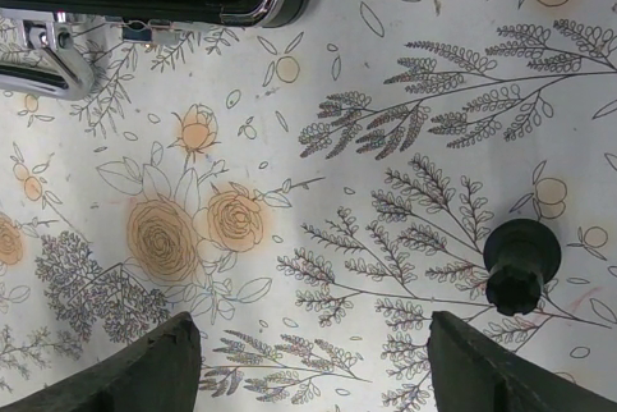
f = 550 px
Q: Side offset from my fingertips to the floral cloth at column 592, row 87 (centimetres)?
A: 8.2 centimetres right.
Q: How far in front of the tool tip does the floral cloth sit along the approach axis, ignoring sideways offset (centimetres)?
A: 6.0 centimetres.
